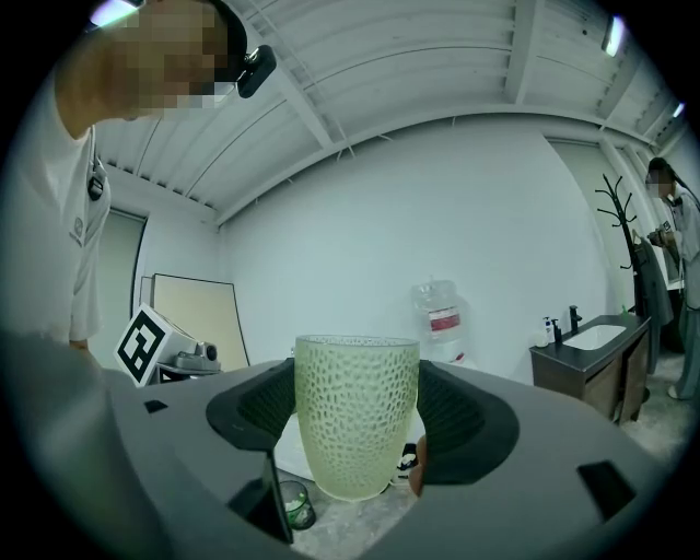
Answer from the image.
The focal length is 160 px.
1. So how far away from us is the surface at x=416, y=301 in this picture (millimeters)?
844mm.
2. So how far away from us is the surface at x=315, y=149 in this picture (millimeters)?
1299mm.
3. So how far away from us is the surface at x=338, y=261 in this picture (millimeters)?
1246mm.
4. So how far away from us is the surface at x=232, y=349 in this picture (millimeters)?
1351mm.
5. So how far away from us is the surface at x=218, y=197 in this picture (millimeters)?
1590mm.
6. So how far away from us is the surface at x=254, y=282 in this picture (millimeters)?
1536mm.
